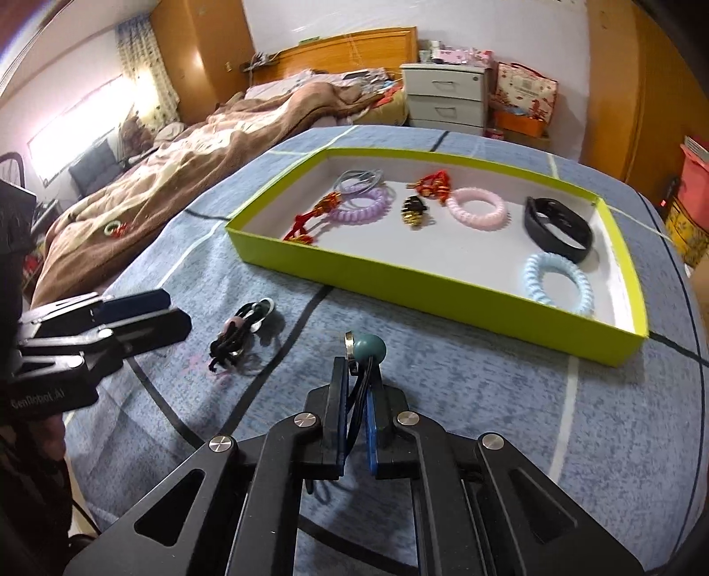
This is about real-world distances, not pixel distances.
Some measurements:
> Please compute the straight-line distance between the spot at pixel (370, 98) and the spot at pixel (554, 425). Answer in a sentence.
They're about 1.326 meters apart.
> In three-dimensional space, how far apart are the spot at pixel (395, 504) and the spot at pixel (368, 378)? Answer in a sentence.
They're about 0.058 meters apart.
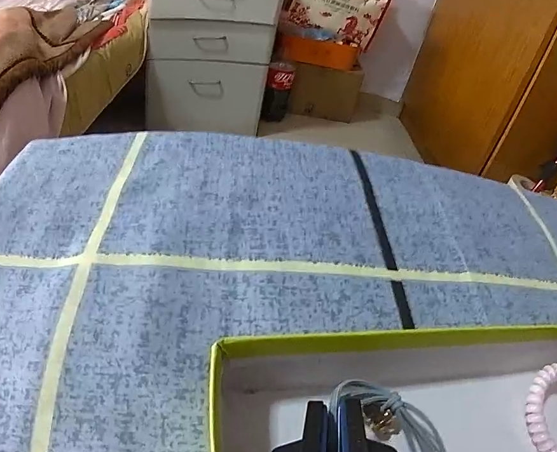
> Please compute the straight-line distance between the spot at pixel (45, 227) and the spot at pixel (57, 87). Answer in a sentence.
They're about 0.623 meters apart.
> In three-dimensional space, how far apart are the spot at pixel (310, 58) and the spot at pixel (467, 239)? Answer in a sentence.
They're about 1.288 meters apart.
